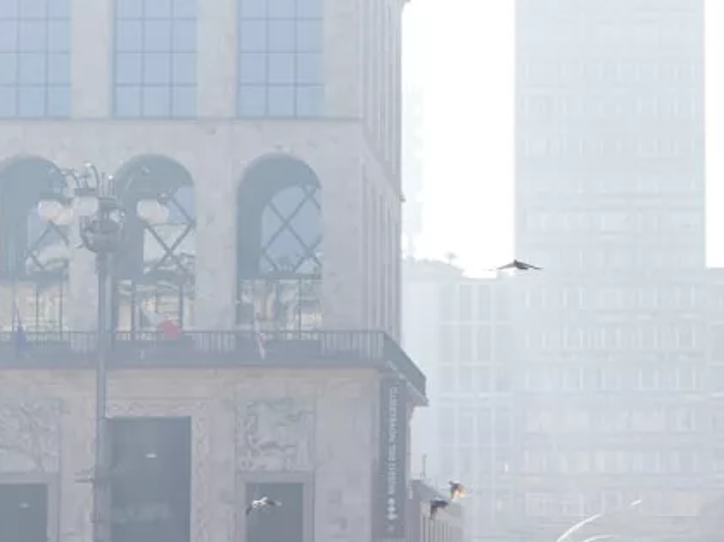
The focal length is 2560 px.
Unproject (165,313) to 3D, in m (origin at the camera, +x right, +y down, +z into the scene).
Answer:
(-4.84, 1.05, 63.93)

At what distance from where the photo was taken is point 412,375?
70893mm

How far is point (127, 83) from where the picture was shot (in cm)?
6454

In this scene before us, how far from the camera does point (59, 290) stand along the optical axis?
6380 cm

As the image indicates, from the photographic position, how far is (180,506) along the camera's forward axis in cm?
6181

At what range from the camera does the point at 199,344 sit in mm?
62107

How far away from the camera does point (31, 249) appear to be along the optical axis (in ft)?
211

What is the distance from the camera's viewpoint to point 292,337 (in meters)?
62.4

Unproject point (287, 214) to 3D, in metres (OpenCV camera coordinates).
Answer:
(-1.85, -1.41, 64.91)

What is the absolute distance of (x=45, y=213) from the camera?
41.9 m

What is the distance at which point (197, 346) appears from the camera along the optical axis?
204ft
